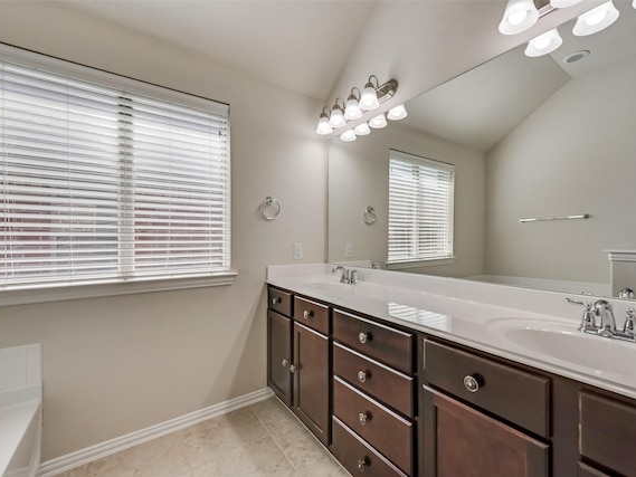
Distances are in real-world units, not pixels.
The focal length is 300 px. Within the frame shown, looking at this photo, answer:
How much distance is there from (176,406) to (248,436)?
0.49 meters

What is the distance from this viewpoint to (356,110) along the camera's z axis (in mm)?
2032

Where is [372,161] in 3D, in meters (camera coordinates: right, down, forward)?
(0.39, -0.54, 2.11)

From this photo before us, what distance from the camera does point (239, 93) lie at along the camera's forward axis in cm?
209

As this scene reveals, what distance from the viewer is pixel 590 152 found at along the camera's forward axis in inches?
42.7

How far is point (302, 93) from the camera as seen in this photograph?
7.65 ft

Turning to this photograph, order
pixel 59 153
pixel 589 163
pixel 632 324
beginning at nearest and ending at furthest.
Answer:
pixel 632 324 → pixel 589 163 → pixel 59 153

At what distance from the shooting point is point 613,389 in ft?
2.09

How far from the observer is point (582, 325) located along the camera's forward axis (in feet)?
3.21

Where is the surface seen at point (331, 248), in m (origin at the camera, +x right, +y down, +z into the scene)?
(0.11, 0.08, 2.40)

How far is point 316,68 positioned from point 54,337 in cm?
227

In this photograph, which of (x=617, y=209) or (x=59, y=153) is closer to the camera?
(x=617, y=209)

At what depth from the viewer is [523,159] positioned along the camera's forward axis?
1.30m

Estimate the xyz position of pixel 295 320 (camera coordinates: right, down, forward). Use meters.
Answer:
(-0.13, 0.50, 1.86)

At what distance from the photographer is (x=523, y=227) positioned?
131 cm

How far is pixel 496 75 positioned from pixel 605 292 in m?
1.04

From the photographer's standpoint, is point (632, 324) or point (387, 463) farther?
point (387, 463)

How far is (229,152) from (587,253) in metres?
1.95

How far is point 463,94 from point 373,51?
2.56 ft

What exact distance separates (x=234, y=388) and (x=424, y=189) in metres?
1.81

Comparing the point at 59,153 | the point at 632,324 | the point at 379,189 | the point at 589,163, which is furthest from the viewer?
the point at 379,189

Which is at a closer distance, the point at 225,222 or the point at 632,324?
the point at 632,324

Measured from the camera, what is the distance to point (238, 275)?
2.09 m
